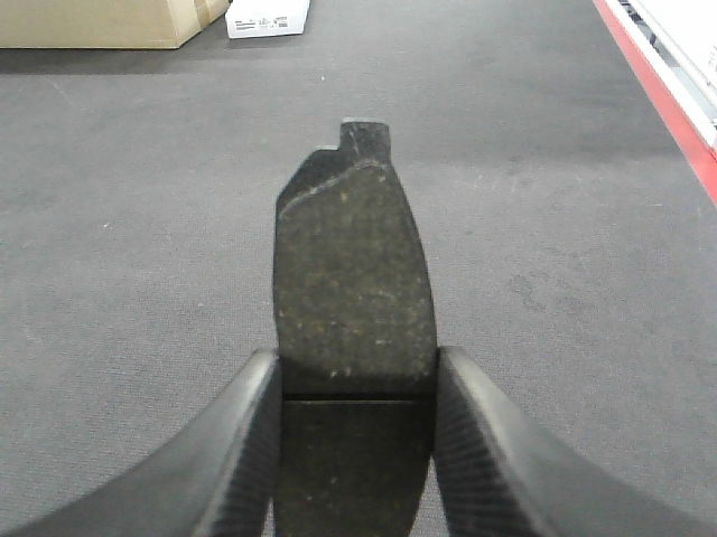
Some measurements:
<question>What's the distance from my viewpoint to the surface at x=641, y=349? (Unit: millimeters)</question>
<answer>Maybe 403 millimeters.</answer>
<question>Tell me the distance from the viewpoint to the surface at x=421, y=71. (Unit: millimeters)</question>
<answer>Roughly 845 millimeters from the viewpoint.</answer>
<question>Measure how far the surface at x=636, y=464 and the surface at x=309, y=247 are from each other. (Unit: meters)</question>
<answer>Straight line: 0.310 meters.</answer>
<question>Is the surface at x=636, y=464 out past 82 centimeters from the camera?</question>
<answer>No</answer>
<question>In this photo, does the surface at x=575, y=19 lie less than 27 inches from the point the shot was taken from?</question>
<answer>No</answer>
